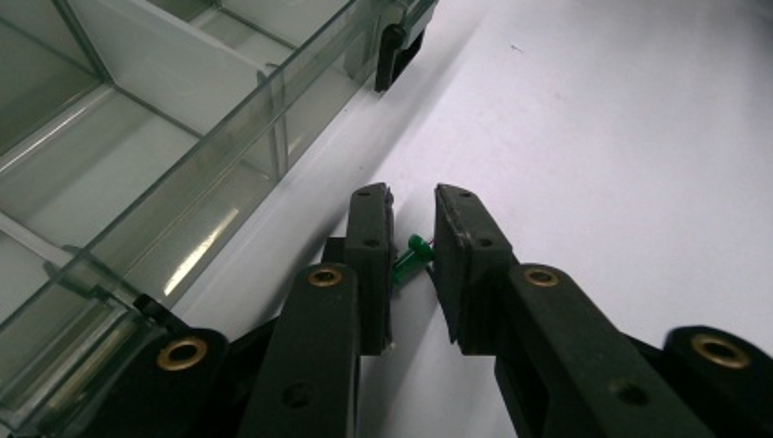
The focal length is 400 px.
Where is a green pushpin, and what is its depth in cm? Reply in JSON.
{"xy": [416, 258], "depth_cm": 10.1}
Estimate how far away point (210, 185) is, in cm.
7.8
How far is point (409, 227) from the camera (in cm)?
11.5
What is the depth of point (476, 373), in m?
0.102
